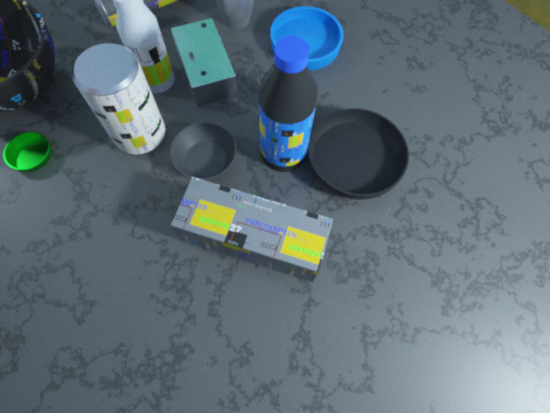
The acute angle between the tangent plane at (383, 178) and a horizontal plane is 0 deg.
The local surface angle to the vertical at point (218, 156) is 90 deg.
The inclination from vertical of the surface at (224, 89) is 0 deg.
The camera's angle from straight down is 23 deg.
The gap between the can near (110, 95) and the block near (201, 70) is 0.05 m.
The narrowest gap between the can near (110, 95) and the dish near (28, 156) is 0.07 m.
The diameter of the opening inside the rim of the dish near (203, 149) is 0.08 m.
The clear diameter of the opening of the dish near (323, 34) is 0.09 m.
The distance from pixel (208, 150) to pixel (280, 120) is 0.14 m.
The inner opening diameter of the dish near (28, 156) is 0.05 m.
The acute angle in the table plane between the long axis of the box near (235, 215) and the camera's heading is 76 deg.
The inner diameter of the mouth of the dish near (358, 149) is 0.12 m.
